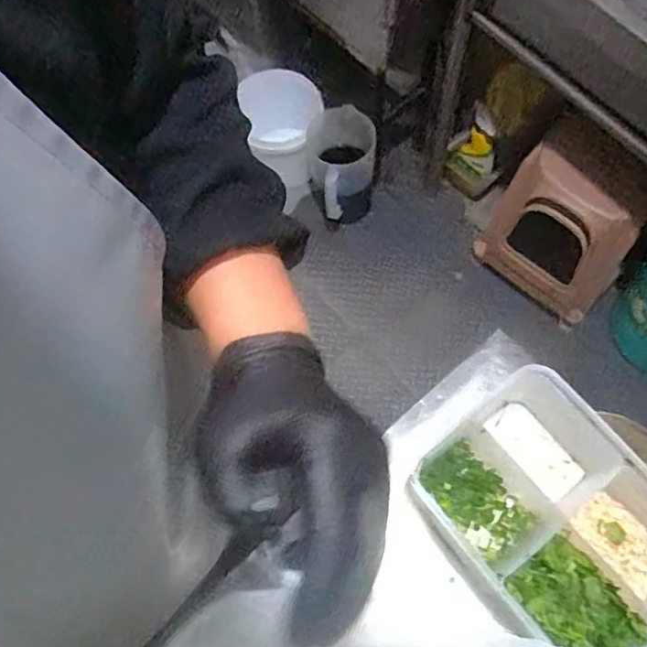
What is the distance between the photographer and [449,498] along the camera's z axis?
1.624ft

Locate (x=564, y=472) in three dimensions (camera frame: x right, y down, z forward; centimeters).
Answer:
(22.2, 13.8, 50.4)

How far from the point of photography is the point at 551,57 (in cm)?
94.5

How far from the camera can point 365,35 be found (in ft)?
3.735

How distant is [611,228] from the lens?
1104 millimetres

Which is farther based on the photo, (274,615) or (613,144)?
(613,144)

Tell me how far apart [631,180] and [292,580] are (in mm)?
1013

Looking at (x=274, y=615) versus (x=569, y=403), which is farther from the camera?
(x=569, y=403)

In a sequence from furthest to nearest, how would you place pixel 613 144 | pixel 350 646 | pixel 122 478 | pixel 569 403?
pixel 613 144 > pixel 569 403 > pixel 350 646 > pixel 122 478

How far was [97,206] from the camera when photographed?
19.6cm

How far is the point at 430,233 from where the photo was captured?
153.6 cm

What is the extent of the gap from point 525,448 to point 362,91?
1180 millimetres

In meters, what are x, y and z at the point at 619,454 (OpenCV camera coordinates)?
(0.240, 0.106, 0.441)

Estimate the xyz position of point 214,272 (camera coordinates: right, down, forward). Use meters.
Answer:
(-0.052, -0.024, 0.301)

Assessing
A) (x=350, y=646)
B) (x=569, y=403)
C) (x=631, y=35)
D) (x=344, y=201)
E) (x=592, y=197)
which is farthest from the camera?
(x=344, y=201)

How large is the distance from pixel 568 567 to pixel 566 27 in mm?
774

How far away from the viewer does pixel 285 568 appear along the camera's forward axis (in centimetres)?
22.6

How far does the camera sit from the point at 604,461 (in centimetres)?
45.6

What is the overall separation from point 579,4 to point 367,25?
1.394 ft

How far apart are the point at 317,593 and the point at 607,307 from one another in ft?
3.967

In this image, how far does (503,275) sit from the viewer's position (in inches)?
55.02
